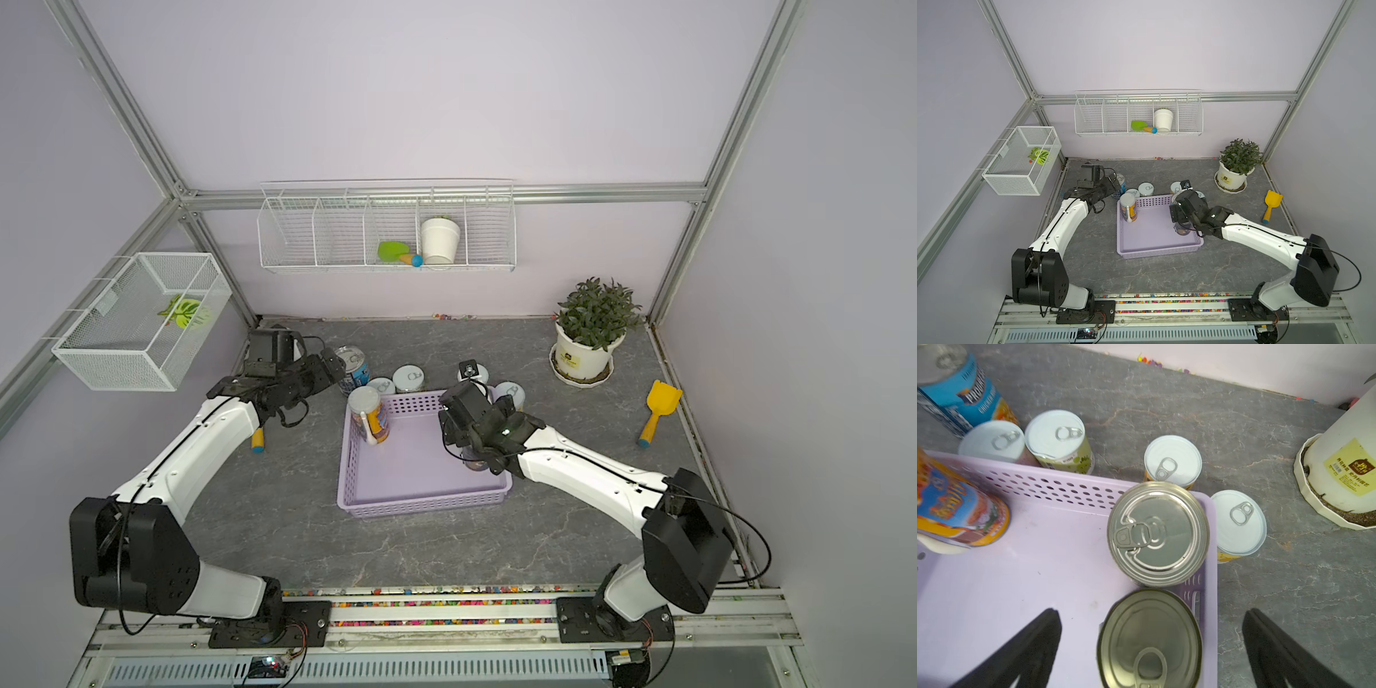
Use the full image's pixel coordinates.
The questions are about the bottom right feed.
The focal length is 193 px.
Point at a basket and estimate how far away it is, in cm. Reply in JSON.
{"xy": [1008, 582], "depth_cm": 23.7}
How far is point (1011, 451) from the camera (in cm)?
23.7
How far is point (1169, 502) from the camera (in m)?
0.163
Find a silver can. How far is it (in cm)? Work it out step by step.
Location: (1149, 642)
Endpoints: (1098, 638), (1200, 638)
Size in pixels = 1200 − 1098 = 102 px
Real size ≈ 7.2 cm
Depth = focal length × real size / size in pixels = 193 × 7.2 / 102 = 13.6 cm
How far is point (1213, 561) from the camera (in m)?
0.183
